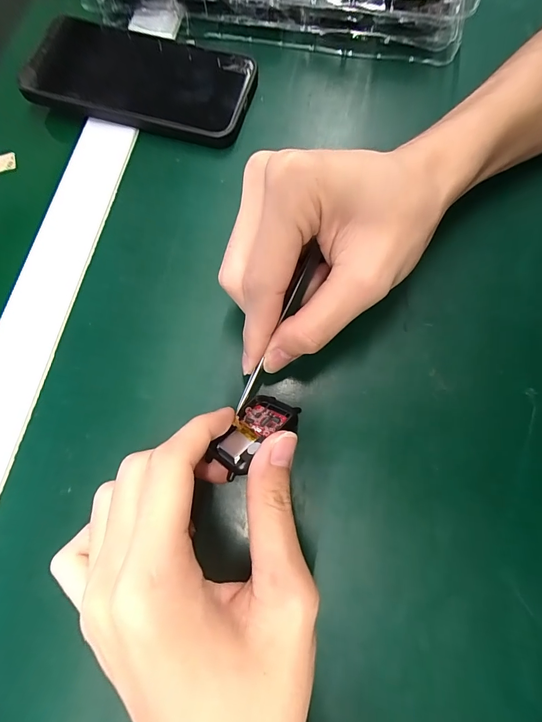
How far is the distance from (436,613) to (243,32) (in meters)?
0.41

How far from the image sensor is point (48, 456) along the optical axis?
0.629ft

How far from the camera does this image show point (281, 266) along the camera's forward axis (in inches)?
6.17

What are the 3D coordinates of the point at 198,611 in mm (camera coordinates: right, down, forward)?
(-24, 84, 115)

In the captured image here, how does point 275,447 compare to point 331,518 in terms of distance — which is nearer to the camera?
point 275,447

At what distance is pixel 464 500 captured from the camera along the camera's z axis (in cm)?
18.3

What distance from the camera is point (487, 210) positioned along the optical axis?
0.792ft

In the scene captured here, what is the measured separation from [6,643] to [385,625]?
0.18 metres

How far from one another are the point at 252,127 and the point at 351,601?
0.30m

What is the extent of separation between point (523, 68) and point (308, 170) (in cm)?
16.2

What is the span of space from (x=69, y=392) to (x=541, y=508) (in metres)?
0.27

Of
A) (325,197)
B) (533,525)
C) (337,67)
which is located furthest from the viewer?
(337,67)

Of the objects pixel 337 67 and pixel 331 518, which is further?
pixel 337 67

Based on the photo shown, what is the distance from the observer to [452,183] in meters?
0.18

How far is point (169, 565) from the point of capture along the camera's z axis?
0.12 meters

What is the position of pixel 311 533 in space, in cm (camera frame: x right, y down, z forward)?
(2.1, 9.0, 17.9)

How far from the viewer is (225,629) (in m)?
0.12

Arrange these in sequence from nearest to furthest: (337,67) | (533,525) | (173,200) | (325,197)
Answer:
(325,197) → (533,525) → (173,200) → (337,67)

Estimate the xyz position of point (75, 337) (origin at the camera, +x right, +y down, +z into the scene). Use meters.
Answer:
(-0.119, -0.014, 0.213)

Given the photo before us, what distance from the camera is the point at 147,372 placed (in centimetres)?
20.5

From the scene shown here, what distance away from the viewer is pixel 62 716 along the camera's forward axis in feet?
0.52

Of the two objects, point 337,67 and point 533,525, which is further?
point 337,67

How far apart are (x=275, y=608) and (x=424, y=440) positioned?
11.6cm
